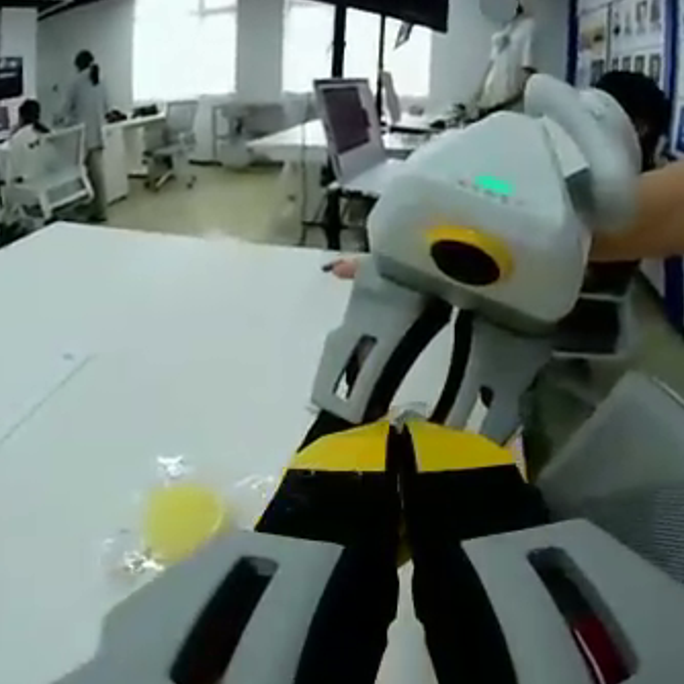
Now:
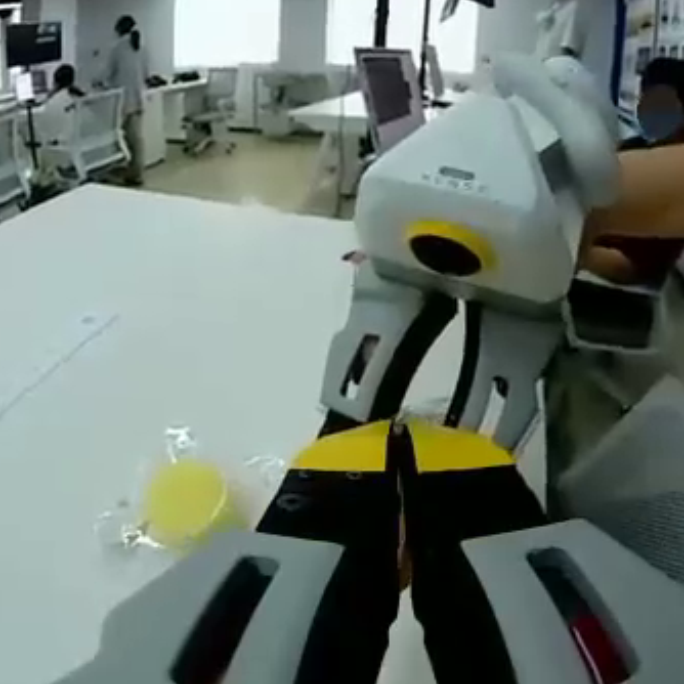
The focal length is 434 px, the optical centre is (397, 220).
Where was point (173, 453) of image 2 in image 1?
[166, 479]
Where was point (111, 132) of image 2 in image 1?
[74, 168]
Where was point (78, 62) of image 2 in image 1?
[40, 97]
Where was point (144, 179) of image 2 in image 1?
[107, 215]
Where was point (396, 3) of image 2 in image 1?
[351, 32]
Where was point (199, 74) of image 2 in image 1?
[158, 108]
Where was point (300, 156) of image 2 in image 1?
[259, 187]
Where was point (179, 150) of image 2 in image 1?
[140, 185]
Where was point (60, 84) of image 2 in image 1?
[25, 120]
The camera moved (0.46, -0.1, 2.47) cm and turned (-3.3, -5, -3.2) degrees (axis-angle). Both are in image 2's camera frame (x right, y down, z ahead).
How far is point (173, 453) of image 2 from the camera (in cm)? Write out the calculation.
Same point in image 1: (166, 479)
Lens distortion: too large to triangulate
Depth ≈ 33.3 cm
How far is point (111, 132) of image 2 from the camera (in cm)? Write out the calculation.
Same point in image 1: (74, 168)
Lens distortion: too large to triangulate
Depth ≈ 262.1 cm
